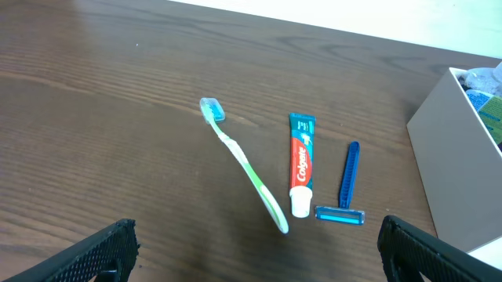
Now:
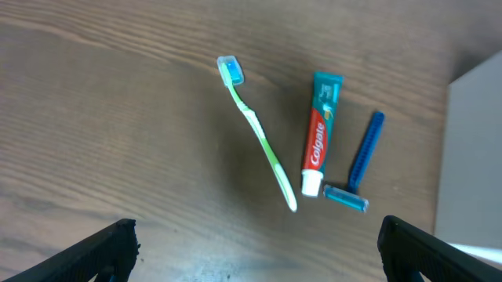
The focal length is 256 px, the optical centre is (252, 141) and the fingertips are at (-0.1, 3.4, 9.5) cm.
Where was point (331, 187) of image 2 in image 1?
[322, 207]
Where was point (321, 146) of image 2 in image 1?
[306, 166]
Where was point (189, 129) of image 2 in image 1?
[168, 158]
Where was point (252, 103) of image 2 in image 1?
[233, 135]
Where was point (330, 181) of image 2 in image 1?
[319, 204]
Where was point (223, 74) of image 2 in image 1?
[205, 111]
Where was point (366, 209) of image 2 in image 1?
[364, 221]
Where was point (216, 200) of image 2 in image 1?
[194, 228]
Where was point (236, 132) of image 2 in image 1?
[217, 161]
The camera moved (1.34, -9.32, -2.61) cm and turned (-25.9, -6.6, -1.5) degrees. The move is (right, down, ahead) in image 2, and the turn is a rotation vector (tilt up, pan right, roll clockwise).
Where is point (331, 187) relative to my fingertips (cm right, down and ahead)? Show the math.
In image 1: (322, 207)
Lens distortion: small
Without the rotation = (322, 207) rotated by (25.9, 6.6, 1.5) degrees = (354, 92)
Shift in y = 92 - 187 = -95 px
Pixels from centre = 92 - 141 = -49 px
Depth = (focal length * move down - pixels from centre * move ahead) / shift = (256 * (-9.32) - (-49) * (-2.61)) / (-95) = (-2385.92 - 127.89) / (-95) = -2513.81 / (-95) = 26.5 cm
Right of the camera = (x - centre x) * depth / focal length = (331 - 252) * 26.5 / 256 = 8.2 cm
Down from the camera = (y - centre y) * depth / focal length = (187 - 141) * 26.5 / 256 = 4.8 cm
Offset = (right, down, depth) - fingertips = (8.2, 4.8, 26.5) - (-0.1, 3.4, 9.5) = (8.3, 1.4, 17.0) cm
Between the fingers? no
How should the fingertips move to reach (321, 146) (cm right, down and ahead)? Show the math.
In image 1: (306, 166)
Lens distortion: small
Without the rotation = (306, 166) rotated by (25.9, 6.6, 1.5) degrees = (343, 47)
Shift in y = 47 - 146 = -99 px
Pixels from centre = 47 - 141 = -94 px
Depth = (focal length * move down - pixels from centre * move ahead) / shift = (256 * (-9.32) - (-94) * (-2.61)) / (-99) = (-2385.92 - 245.34) / (-99) = -2631.26 / (-99) = 26.6 cm
Right of the camera = (x - centre x) * depth / focal length = (321 - 252) * 26.6 / 256 = 7.2 cm
Down from the camera = (y - centre y) * depth / focal length = (146 - 141) * 26.6 / 256 = 0.5 cm
Offset = (right, down, depth) - fingertips = (7.2, 0.5, 26.6) - (-0.1, 3.4, 9.5) = (7.3, -2.9, 17.1) cm
Between the fingers? no
